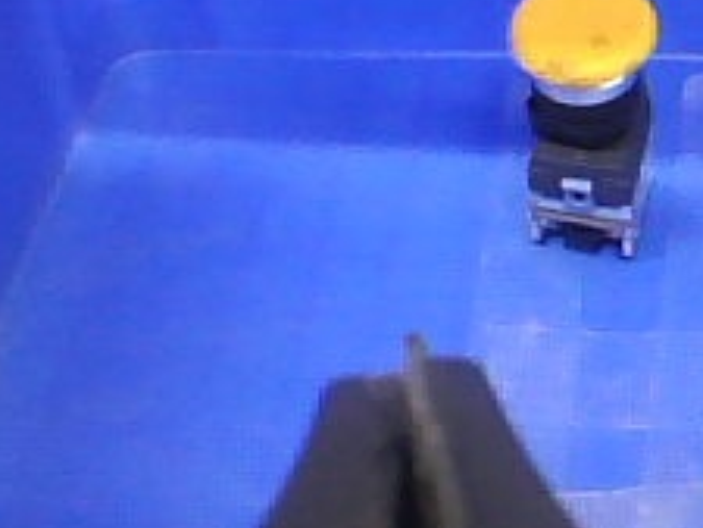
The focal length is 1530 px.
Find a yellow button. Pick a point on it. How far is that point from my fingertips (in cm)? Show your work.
Where the fingertips would meet: pixel (417, 486), depth ~ 11.7 cm
Yellow button: pixel (585, 29), depth ~ 39.6 cm
Ahead = object depth - fingertip depth = 39.6 - 11.7 = 27.9 cm
Right of the fingertips ~ 5.1 cm
Down from the fingertips ~ -4.1 cm
Straight-line distance = sqrt(ahead**2 + right**2 + down**2) = sqrt(27.9**2 + 5.1**2 + (-4.1)**2) = 28.7 cm
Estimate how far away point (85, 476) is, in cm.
41.0
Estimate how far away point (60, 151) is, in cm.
49.3
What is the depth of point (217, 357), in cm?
43.5
